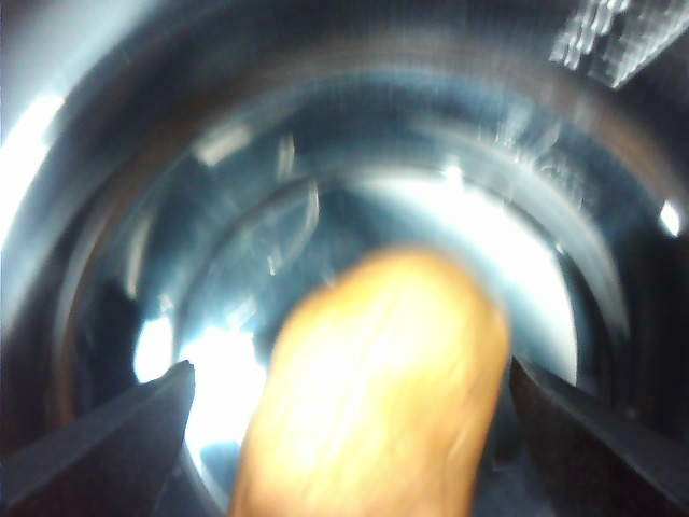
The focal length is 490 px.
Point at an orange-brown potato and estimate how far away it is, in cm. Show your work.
Location: (371, 393)
Edges: (269, 368), (490, 422)
Size in pixels = √((490 − 269)² + (422 − 368)²) = 228 px
Actual size ≈ 4.1 cm
Depth = focal length × actual size ÷ size in pixels = 490 × 4.1 ÷ 228 = 8.8 cm
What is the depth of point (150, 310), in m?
0.16
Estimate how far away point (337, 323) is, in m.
0.09
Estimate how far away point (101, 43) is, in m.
0.12
